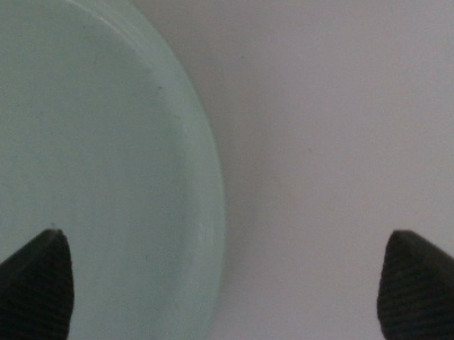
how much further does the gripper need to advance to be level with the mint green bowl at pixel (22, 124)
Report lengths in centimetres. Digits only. 7.8
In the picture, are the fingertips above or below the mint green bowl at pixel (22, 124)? below
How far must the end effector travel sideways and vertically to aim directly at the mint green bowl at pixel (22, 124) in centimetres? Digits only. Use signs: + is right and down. -7.1, -0.9
